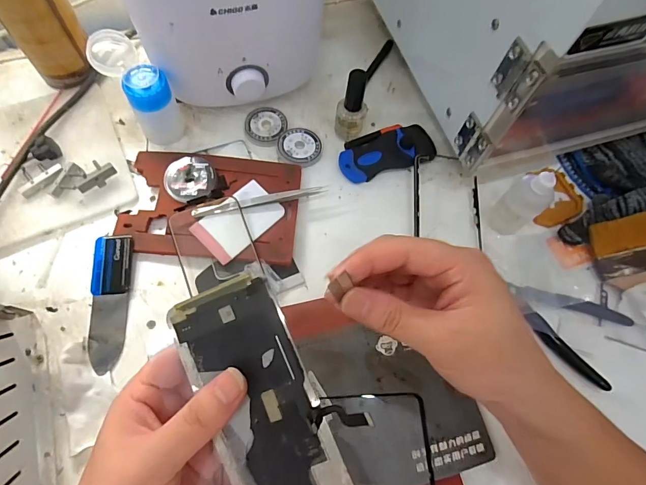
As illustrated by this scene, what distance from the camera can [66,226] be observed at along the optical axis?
1.183ft

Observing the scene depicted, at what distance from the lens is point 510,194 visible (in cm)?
36.0

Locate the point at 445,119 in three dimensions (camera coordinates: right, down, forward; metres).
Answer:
(0.125, -0.126, 0.396)

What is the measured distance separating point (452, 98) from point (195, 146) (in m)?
0.266

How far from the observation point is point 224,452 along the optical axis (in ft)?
0.696

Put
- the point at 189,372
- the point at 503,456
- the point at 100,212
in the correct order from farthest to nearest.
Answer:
the point at 100,212 → the point at 503,456 → the point at 189,372

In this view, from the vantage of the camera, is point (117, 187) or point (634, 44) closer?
point (634, 44)

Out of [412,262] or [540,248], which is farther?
[540,248]

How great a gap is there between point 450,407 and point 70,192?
1.297 ft

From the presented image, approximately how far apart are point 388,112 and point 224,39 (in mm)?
197

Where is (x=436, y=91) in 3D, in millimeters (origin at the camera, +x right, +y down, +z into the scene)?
(117, -156, 400)

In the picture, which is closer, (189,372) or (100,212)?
(189,372)

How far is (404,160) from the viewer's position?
40.8 centimetres

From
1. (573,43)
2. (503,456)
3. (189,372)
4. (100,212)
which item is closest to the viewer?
(189,372)

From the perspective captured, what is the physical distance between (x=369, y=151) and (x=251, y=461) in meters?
0.307

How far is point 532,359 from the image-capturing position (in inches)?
8.50

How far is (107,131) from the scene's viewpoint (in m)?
0.402

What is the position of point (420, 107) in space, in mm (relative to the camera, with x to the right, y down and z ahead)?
(111, -155, 442)

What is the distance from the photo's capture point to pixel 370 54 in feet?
1.574

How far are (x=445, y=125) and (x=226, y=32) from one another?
0.228 meters

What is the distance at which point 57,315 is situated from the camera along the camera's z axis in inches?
13.05

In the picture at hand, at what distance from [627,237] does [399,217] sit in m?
0.210

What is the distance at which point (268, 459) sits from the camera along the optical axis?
0.207 metres
